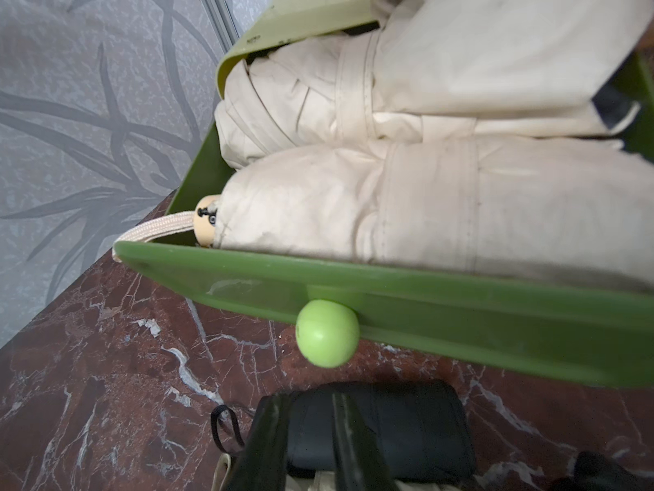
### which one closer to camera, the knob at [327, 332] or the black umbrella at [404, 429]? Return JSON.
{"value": "knob"}

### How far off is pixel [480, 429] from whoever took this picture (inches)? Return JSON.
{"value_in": 8.4}

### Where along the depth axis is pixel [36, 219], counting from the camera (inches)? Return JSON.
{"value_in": 16.7}

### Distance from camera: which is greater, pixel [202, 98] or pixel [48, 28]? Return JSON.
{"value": "pixel [202, 98]"}

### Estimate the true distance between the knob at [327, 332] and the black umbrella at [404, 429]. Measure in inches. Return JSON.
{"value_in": 5.1}

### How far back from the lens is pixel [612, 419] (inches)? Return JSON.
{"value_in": 8.0}

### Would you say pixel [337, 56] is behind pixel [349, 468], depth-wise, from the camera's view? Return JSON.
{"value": true}

